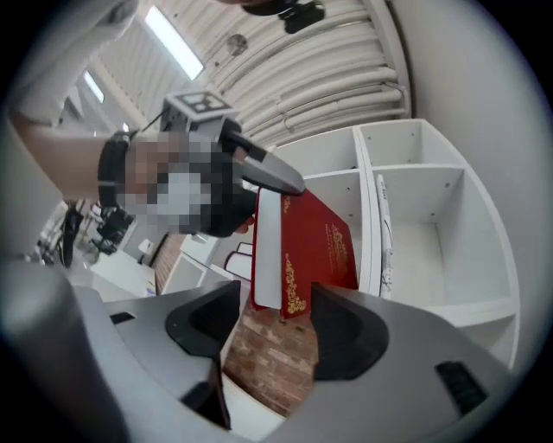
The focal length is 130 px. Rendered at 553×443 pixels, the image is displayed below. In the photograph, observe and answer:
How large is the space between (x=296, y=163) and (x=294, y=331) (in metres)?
0.758

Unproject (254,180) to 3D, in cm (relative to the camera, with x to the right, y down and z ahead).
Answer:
(-2.2, -3.9, 12.6)

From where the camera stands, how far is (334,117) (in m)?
0.829

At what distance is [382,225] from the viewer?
19.9 cm

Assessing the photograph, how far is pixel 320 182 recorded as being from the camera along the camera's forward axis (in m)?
0.344

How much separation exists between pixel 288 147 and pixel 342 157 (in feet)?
0.876

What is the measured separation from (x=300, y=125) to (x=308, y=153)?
2.127 feet

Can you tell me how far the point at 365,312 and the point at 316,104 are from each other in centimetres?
126.5

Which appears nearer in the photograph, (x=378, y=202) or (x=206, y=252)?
(x=378, y=202)

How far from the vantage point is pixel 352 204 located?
14.05 inches

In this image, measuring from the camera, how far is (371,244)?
0.628ft

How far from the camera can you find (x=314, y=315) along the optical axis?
0.214 ft

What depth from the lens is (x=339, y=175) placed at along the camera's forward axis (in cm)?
30.6

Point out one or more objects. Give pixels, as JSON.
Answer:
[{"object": "book", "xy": [315, 246]}]

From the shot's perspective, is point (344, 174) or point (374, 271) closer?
point (374, 271)

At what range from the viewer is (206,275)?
34.4cm

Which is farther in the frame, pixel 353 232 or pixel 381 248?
pixel 353 232

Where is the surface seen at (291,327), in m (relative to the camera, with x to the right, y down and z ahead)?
(0.055, 0.398, 0.403)
